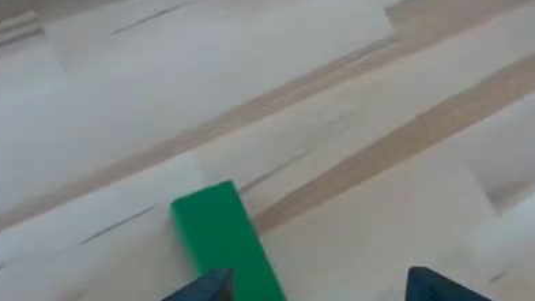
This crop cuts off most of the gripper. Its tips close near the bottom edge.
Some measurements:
(1) Work out how far the gripper fingertips are from the green block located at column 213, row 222. In mm, please.
Solution: 64 mm
